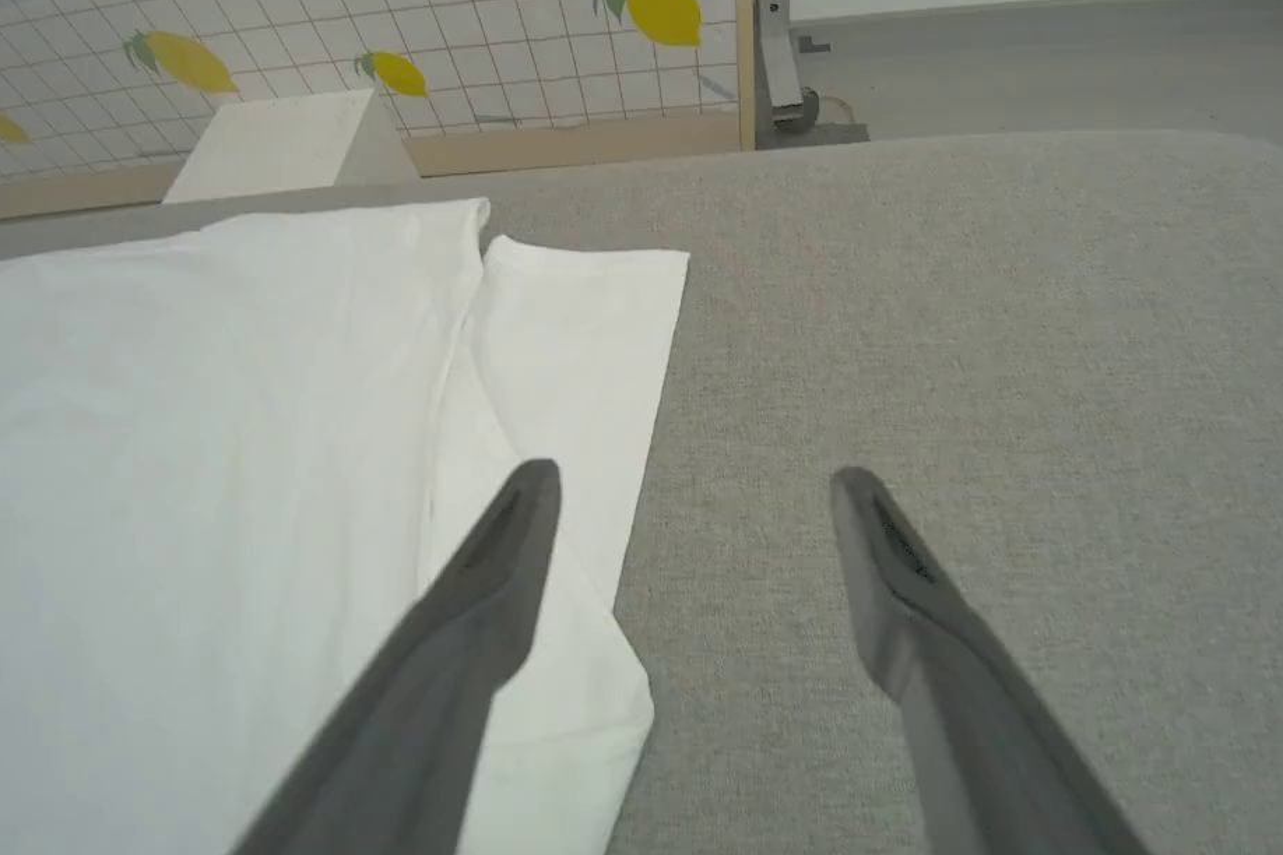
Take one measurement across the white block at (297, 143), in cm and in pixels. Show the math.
Actual span ≈ 25.0 cm
Edges: (192, 153), (397, 134)
Span in the image = √((397 - 192)² + (153 - 134)²) = 206 px
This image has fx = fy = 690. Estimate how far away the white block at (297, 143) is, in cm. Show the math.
Distance from the camera = focal length · actual span / span in the image = 690 · 25.0 / 206 = 83.7 cm
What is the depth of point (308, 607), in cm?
26.1
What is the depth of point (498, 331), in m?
0.325
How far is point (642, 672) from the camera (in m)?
0.237
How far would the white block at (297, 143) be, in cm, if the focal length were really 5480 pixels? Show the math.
Distance from the camera = focal length · actual span / span in the image = 5480 · 25.0 / 206 = 665.0 cm
